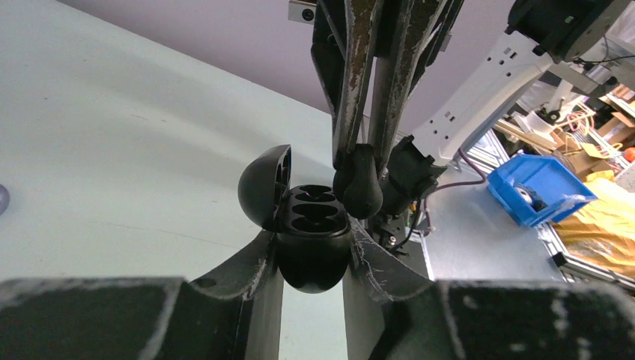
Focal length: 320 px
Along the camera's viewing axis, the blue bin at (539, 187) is ninety centimetres out.
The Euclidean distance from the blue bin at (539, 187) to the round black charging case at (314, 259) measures one hundred one centimetres.
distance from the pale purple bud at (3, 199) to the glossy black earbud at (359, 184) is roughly forty-one centimetres
